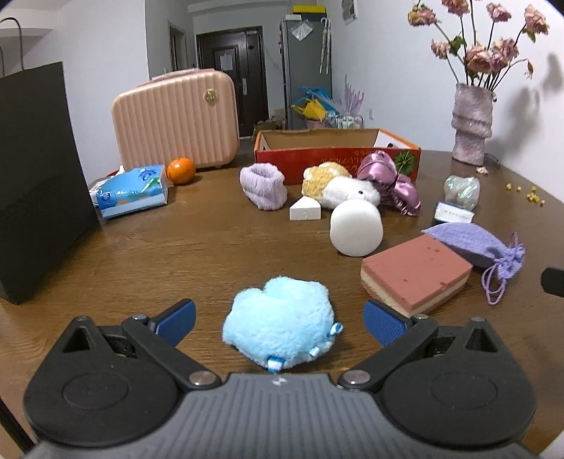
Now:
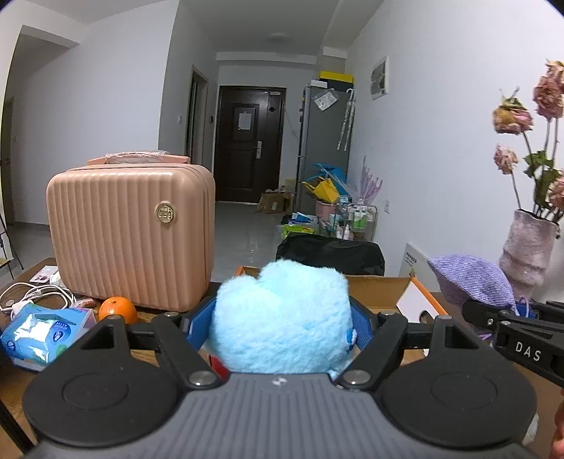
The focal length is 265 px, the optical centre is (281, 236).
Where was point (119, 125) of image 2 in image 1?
[110, 89]
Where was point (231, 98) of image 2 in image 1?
[210, 44]
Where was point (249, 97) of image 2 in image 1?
[227, 40]
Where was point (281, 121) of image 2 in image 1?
[262, 57]
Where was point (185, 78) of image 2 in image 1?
[164, 33]
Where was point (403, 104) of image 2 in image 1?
[372, 25]
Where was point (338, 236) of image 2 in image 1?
hidden
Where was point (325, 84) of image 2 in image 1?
[299, 16]
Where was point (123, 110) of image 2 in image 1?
[111, 74]
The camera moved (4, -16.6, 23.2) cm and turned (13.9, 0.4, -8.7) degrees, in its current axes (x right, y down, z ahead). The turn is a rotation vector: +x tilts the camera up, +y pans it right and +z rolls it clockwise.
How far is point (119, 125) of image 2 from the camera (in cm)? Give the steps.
In image 1: (110, 89)
Lens distortion: too large to triangulate
Depth by eye: about 220.1 cm
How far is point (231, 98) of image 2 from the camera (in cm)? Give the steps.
In image 1: (210, 44)
Lens distortion: too large to triangulate
Depth by eye: about 417.1 cm
